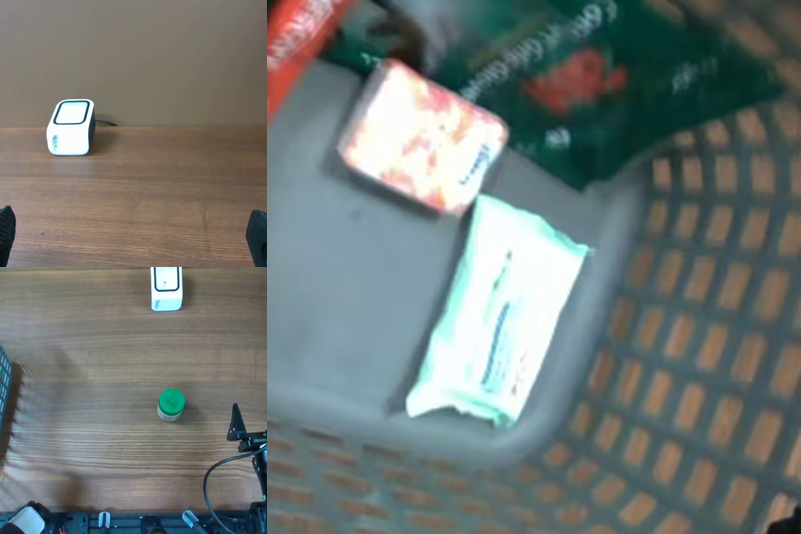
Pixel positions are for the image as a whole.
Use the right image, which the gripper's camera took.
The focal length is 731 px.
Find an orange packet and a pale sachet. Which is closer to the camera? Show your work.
Orange packet: at (420, 135), depth ≈ 36.1 cm
Pale sachet: at (492, 310), depth ≈ 40.7 cm
Compare the depths: 36.1 < 40.7
Closer to the camera: orange packet
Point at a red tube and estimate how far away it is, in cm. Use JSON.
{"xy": [276, 61], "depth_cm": 30.9}
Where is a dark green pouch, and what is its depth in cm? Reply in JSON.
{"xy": [620, 70], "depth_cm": 34.1}
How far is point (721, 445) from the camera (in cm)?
37.3
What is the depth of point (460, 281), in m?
0.404
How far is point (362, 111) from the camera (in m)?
0.357
